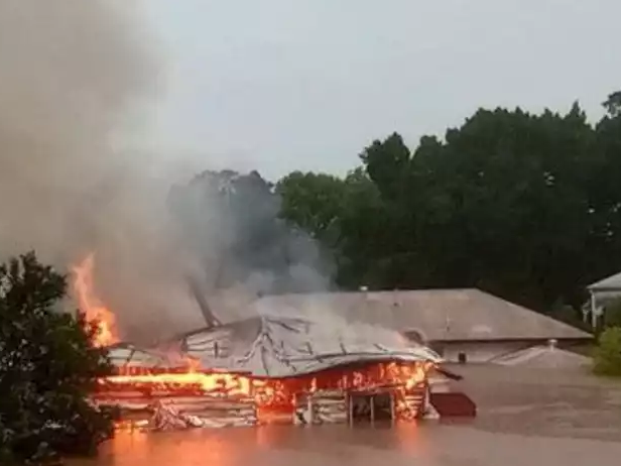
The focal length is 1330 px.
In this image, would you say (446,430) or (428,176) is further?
(428,176)

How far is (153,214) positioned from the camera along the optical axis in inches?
1199

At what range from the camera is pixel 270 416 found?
25560mm

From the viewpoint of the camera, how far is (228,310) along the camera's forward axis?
1226 inches

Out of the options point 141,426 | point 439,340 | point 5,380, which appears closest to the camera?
point 5,380

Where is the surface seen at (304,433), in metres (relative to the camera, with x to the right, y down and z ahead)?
(-0.10, 3.62, 24.13)

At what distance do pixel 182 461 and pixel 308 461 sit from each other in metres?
1.95

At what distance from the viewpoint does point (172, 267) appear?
30.5 meters

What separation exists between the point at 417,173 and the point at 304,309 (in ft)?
107

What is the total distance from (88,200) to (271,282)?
41.2ft

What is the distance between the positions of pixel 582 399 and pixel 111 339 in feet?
37.6

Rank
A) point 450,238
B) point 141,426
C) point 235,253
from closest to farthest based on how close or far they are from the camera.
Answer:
point 141,426 → point 235,253 → point 450,238

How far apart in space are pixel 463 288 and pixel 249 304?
31.0m

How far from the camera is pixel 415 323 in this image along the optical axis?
162 ft

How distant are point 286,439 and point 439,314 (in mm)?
27381

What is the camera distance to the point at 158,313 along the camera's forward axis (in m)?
29.5

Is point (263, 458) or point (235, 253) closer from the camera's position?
point (263, 458)

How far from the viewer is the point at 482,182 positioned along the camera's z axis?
6570cm

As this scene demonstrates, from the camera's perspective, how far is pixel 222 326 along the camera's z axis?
94.4ft

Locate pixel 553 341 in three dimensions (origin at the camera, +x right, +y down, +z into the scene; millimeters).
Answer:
(8830, 3929, 48680)

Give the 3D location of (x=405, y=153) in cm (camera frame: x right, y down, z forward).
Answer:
(488, -406, 6821)

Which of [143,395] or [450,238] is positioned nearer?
[143,395]

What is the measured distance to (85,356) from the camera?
835 inches
